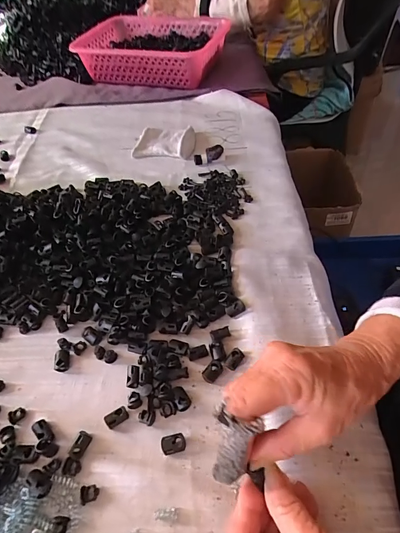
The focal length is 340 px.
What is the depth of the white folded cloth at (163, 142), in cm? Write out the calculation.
Opposite edges: (136, 143), (195, 143)
Real size ≈ 9.6 cm
Size in the image = 195 − 136 = 59 px
Depth = focal length × real size / size in the image = 340 × 9.6 / 59 = 55.3 cm
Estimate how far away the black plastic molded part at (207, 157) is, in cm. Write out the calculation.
Opposite edges: (194, 163), (223, 148)
Real size ≈ 5.0 cm
Size in the image = √((223 − 194)² + (163 − 148)²) = 33 px
Depth = focal length × real size / size in the image = 340 × 5.0 / 33 = 51.5 cm
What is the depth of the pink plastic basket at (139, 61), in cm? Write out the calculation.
Opposite edges: (69, 47), (221, 51)
Real size ≈ 31.7 cm
Size in the image = √((221 − 69)² + (51 − 47)²) = 152 px
Depth = focal length × real size / size in the image = 340 × 31.7 / 152 = 70.9 cm
